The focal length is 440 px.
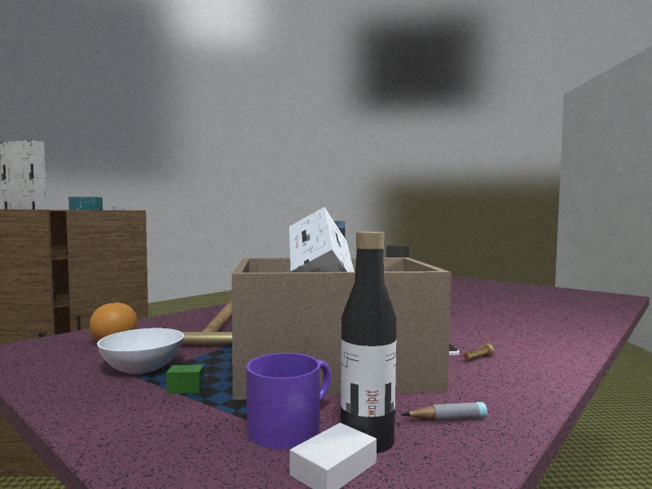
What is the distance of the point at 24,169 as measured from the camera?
6.638 ft

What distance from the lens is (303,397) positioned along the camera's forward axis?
468mm

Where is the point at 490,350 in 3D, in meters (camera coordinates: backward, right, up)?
(-0.759, 0.286, -0.184)

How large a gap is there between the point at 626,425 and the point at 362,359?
2574 millimetres

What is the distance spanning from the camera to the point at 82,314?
6.815 ft

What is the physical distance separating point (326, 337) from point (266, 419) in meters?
0.155

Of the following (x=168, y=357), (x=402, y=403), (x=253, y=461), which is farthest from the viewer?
(x=168, y=357)

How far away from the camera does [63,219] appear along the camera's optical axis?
7.526ft

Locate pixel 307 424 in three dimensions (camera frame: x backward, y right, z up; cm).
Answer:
(-47.4, -2.0, -19.5)

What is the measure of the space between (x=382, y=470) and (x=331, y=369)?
183 millimetres

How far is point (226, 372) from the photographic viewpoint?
686mm

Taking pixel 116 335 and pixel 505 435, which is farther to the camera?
pixel 116 335

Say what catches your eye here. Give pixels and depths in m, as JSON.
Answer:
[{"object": "bottle", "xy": [369, 347], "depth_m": 0.448}, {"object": "mug", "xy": [284, 399], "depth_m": 0.460}, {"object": "bolt", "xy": [483, 351], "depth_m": 0.756}, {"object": "bowl", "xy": [140, 341], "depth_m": 0.749}]

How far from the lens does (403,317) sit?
603 mm

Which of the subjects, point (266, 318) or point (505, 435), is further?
point (266, 318)

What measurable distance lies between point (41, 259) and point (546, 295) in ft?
6.172

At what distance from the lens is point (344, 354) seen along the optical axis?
0.466 m

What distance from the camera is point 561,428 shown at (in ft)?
1.705
